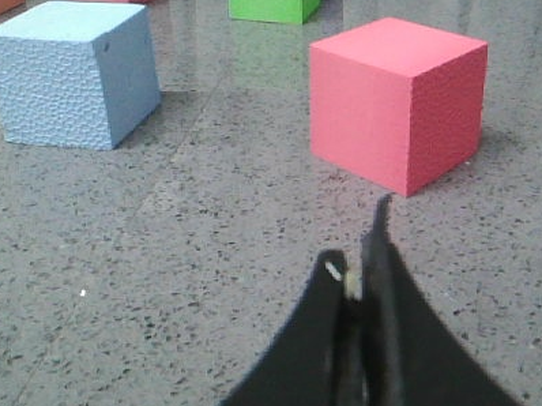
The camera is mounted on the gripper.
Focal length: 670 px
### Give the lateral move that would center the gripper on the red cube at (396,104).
The side offset from the fingertips to the red cube at (396,104) works out to 0.017 m right.

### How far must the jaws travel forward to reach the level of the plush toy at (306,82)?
I don't see a plush toy.

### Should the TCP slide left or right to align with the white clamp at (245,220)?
I don't see any white clamp in this image.

